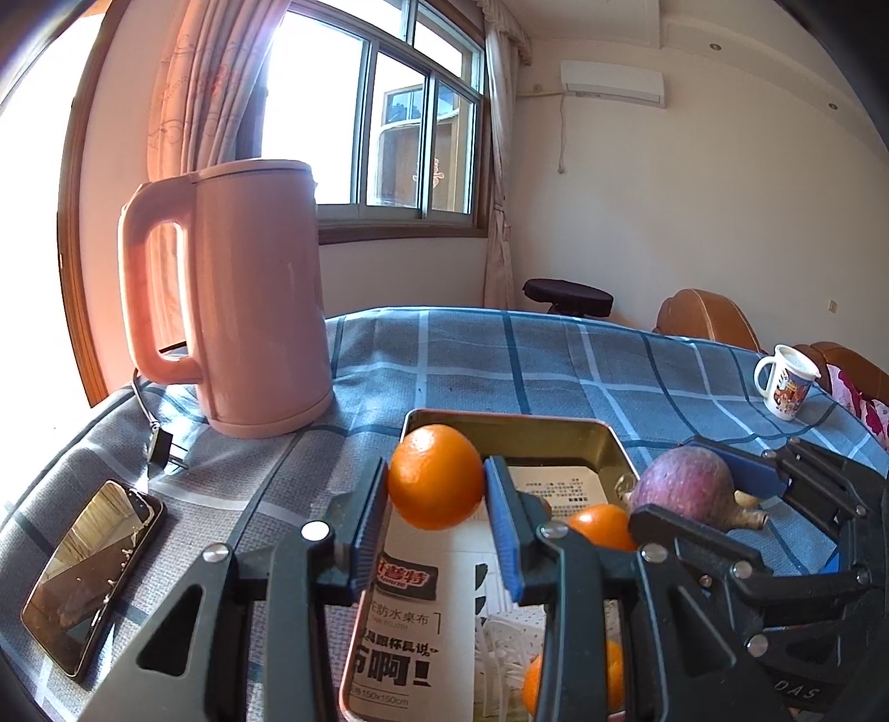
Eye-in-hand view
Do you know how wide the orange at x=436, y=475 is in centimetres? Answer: 3.2 centimetres
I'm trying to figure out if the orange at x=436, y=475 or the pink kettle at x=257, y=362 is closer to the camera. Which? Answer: the orange
